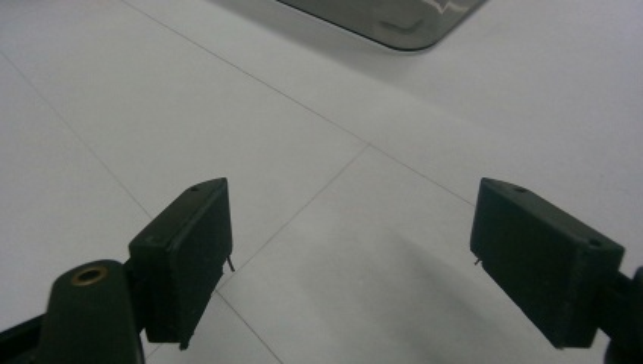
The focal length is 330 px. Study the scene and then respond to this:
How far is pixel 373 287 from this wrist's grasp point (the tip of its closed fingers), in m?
0.035

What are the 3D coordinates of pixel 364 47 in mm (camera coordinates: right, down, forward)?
(27, -82, 202)

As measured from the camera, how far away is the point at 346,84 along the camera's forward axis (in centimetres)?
18.5

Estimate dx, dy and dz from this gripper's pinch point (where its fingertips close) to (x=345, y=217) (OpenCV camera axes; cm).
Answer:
(0.1, 0.9, 2.6)

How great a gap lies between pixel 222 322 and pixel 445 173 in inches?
4.29

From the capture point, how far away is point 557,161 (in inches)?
5.70

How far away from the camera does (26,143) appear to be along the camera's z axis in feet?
0.592

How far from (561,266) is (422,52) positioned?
0.159 m

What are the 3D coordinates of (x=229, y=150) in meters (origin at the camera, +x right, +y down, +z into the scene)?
(-0.045, -0.015, 0.164)

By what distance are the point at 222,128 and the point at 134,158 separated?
47 millimetres

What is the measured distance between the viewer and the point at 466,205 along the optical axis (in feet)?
0.447

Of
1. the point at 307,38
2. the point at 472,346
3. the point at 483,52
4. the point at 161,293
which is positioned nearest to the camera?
the point at 161,293

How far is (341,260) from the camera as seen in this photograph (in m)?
0.128

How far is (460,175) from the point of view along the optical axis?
145mm

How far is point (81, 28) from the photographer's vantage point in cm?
24.6

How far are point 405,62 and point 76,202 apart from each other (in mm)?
186

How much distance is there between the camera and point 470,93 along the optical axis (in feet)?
0.566

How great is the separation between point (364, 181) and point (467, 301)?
62 millimetres

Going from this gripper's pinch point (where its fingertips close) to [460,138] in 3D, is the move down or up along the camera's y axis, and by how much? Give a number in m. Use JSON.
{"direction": "up", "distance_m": 0.027}

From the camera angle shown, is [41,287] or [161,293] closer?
[161,293]

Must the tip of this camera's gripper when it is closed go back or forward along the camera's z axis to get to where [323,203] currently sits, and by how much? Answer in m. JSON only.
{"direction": "forward", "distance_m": 0.030}

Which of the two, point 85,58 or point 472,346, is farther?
point 85,58

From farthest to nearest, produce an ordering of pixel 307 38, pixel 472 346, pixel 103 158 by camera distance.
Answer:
pixel 307 38 > pixel 103 158 > pixel 472 346

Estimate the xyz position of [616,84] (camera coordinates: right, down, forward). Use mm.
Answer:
(152, -50, 169)

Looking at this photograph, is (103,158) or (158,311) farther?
(103,158)

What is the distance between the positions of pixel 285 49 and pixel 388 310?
6.49 inches

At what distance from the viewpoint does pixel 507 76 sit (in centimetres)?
17.8
